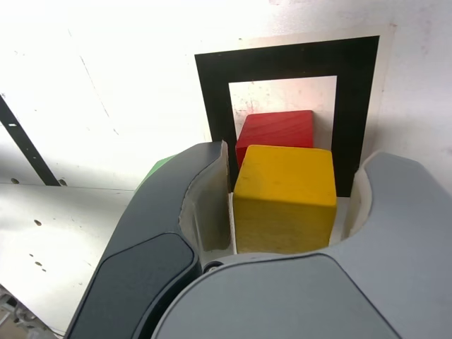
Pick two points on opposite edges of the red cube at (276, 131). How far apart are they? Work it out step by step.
Real span ≈ 4.6 cm
Opposite edges: (237, 144), (314, 120)
Span in pixels = √((314 - 237)² + (144 - 120)²) = 81 px
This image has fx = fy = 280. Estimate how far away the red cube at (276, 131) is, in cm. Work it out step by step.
Depth = focal length · real span / span in pixels = 280 · 4.6 / 81 = 15.9 cm
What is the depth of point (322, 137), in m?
0.174
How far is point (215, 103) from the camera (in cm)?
17.8
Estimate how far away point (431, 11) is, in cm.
12.4
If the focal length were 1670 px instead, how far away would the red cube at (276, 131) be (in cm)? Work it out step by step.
Depth = focal length · real span / span in pixels = 1670 · 4.6 / 81 = 94.8 cm
